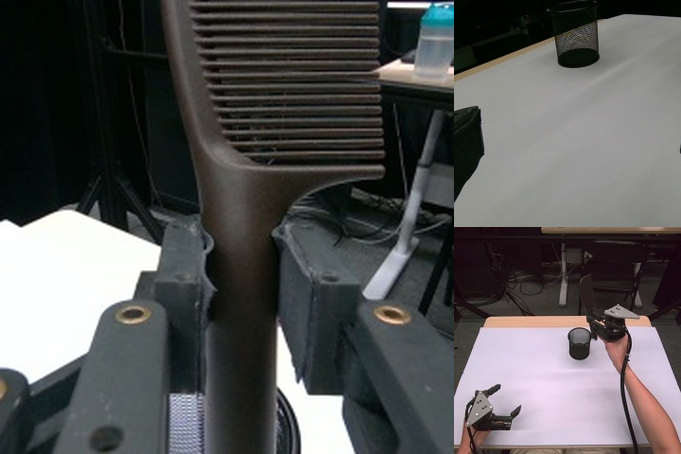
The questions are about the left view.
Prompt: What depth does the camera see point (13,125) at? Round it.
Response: Point (13,125) lies at roughly 1.2m from the camera.

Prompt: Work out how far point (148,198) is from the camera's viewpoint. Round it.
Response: Relative to the camera, point (148,198) sits at a depth of 1.9m.

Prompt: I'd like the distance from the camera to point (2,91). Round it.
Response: The range from the camera to point (2,91) is 1.2m.

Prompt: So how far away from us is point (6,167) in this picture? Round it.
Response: From where the picture was taken, point (6,167) is about 1.3m away.

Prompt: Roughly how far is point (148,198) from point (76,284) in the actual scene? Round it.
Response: The Euclidean distance from point (148,198) to point (76,284) measures 1.5m.

